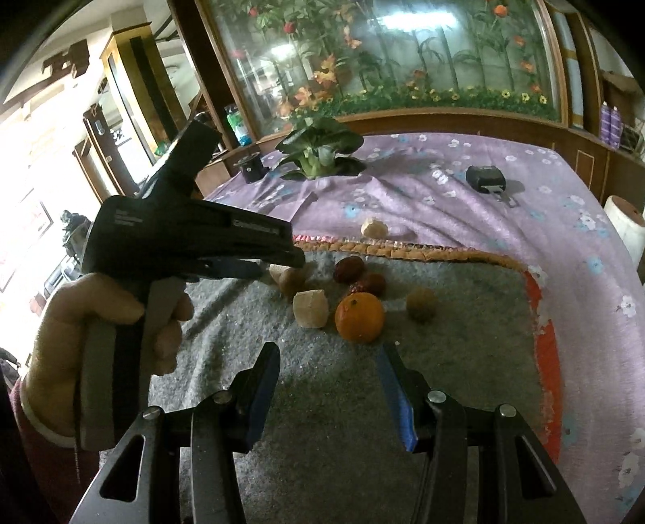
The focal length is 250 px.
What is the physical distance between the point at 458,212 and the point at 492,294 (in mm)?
133

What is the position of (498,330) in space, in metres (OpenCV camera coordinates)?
(0.121, 0.030, 0.140)

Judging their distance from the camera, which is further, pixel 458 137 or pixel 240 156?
pixel 240 156

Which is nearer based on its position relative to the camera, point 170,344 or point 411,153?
point 170,344

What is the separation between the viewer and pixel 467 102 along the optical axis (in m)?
0.795

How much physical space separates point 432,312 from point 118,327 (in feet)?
0.639

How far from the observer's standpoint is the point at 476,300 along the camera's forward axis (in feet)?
0.532

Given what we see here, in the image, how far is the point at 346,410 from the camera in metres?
0.142

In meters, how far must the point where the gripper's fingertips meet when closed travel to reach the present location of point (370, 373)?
0.044

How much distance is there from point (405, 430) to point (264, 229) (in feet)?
0.417

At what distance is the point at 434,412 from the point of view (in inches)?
2.65

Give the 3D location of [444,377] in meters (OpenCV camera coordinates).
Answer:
(0.075, 0.057, 0.136)

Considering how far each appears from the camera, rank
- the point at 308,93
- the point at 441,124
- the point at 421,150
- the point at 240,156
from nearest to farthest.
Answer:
the point at 421,150 < the point at 441,124 < the point at 308,93 < the point at 240,156

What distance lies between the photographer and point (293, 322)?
0.205 metres

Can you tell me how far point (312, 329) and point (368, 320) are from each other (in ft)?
0.180

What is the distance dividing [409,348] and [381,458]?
0.249ft

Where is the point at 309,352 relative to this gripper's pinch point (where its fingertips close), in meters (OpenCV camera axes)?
(-0.013, 0.012, 0.051)

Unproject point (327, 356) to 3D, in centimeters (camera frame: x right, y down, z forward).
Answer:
(0.2, 5.0, 17.4)

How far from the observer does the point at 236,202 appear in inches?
18.98

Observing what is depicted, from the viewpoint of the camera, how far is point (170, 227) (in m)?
0.102

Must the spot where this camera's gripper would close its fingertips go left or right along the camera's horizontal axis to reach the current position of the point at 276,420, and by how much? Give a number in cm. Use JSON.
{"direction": "left", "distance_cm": 3.3}

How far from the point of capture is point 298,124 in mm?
385

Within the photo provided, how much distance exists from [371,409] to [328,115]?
1.416m

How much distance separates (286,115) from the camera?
1217mm

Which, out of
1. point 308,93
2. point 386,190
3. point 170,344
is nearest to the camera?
point 170,344

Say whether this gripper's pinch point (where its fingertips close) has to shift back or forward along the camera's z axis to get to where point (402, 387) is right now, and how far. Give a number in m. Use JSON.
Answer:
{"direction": "back", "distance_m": 0.047}
